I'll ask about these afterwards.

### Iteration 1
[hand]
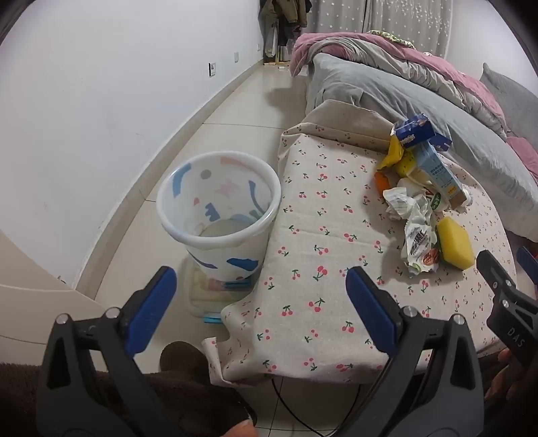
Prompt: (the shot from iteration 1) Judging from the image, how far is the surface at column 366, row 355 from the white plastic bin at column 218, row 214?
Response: 39 centimeters.


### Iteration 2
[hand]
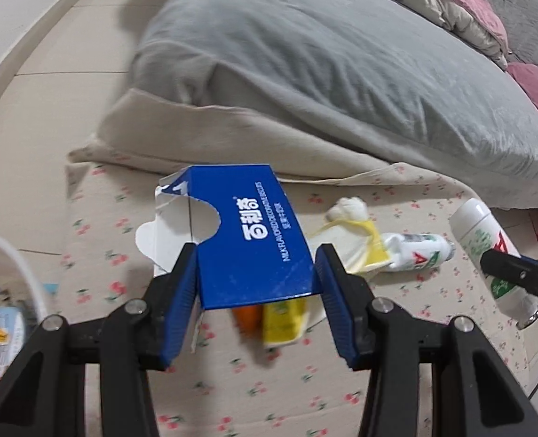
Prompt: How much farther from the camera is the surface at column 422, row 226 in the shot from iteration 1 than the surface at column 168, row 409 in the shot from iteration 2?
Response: 4 centimeters.

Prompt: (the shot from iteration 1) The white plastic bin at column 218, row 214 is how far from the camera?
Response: 46 centimeters.

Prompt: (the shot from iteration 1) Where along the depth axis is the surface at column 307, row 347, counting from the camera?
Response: 16 centimeters.

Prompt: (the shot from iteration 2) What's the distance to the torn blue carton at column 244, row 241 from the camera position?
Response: 12 centimeters.

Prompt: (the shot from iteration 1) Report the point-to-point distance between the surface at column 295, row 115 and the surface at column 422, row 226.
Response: 108 centimeters.

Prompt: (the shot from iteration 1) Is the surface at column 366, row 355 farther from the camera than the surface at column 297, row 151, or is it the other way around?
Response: The surface at column 297, row 151.

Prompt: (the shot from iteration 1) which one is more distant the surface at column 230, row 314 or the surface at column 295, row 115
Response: The surface at column 295, row 115.

